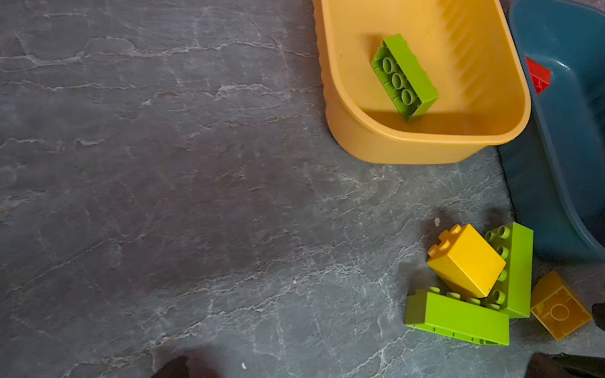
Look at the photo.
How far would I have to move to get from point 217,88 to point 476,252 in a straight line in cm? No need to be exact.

Close to 23 cm.

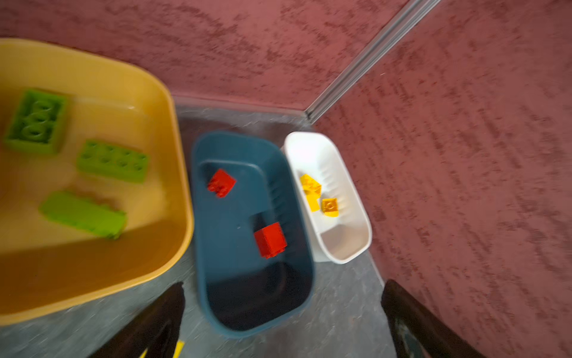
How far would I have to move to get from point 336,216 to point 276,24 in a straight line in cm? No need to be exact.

Close to 37 cm.

